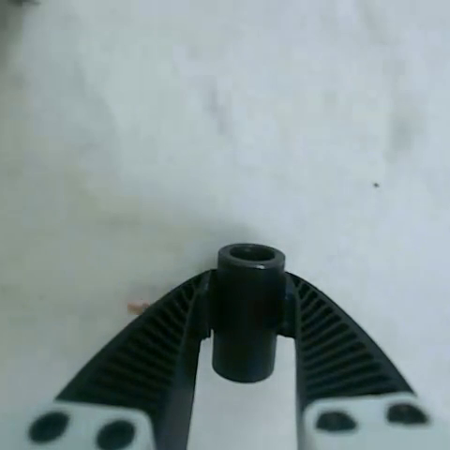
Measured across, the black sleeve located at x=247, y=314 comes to 2.1 centimetres.
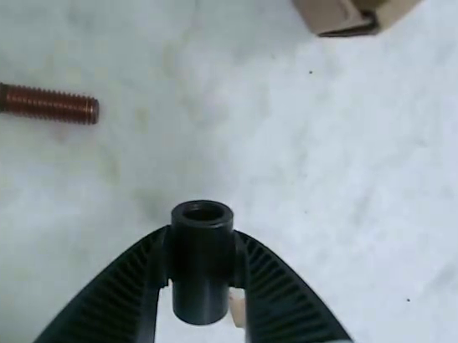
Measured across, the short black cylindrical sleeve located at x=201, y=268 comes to 2.0 centimetres.
